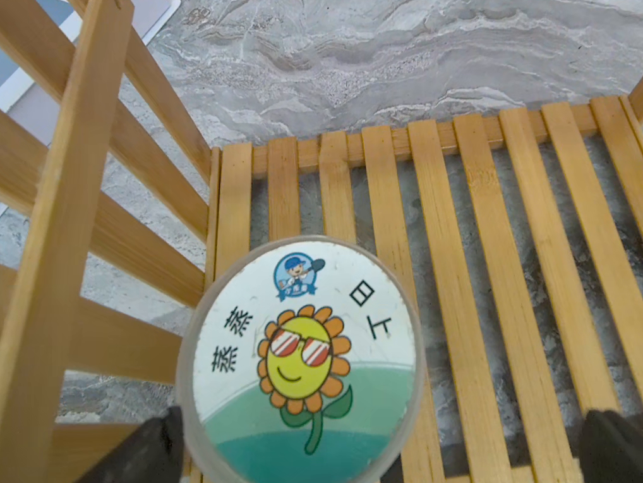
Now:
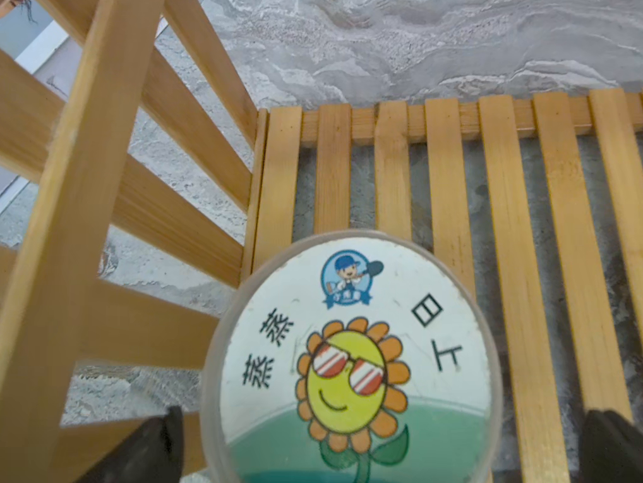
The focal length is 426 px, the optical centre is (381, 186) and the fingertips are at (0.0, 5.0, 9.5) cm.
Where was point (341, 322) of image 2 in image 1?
[292, 311]
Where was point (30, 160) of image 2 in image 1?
[25, 196]
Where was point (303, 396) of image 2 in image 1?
[264, 373]
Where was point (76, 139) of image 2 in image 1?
[60, 177]
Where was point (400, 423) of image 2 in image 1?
[345, 384]
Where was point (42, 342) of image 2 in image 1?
[40, 344]
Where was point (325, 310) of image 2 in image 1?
[279, 303]
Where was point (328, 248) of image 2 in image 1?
[278, 253]
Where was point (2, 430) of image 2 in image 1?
[11, 419]
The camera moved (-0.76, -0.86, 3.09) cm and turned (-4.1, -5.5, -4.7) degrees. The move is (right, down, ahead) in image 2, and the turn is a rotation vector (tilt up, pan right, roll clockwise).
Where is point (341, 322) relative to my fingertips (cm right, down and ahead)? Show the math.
Same point in image 1: (292, 311)
Lens distortion: small
Corrected for the turn = (292, 311) rotated by (4.1, 5.5, 4.7) degrees = (327, 271)
Parallax in y = 271 − 322 = -51 px
Pixels from centre = 271 − 186 = 85 px
Depth = (focal length × move down − pixels from centre × move ahead) / parallax = (426 × (-0.86) − 85 × 3.09) / (-51) = (-366.36 − 262.65) / (-51) = -629.01 / (-51) = 12.3 cm
Right of the camera ≈ -1.1 cm
Down from the camera ≈ 3.7 cm
Offset = (right, down, depth) − fingertips = (-1.1, 3.7, 12.3) − (0.0, 5.0, 9.5) = (-1.1, -1.3, 2.8) cm
Is that point where the fingertips would close? no
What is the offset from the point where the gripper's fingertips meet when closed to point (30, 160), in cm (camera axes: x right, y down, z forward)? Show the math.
Same point in image 1: (25, 196)
Lens distortion: small
Corrected for the turn = (25, 196) rotated by (4.1, 5.5, 4.7) degrees = (90, 140)
Parallax in x = 90 − 30 = 60 px
Pixels from centre = 90 − 381 = -291 px
Depth = (focal length × move right − pixels from centre × move ahead) / parallax = (426 × (-0.76) − (-291) × 3.09) / 60 = (-323.76 − (-899.19)) / 60 = 575.43 / 60 = 9.6 cm
Right of the camera = (x − centre x) × depth / focal length = (30 − 381) × 9.6 / 426 = -7.9 cm
Down from the camera = (y − centre y) × depth / focal length = (160 − 186) × 9.6 / 426 = -0.6 cm
Offset = (right, down, depth) − fingertips = (-7.9, -0.6, 9.6) − (0.0, 5.0, 9.5) = (-7.9, -5.6, 0.1) cm
Is that point where the fingertips would close? no
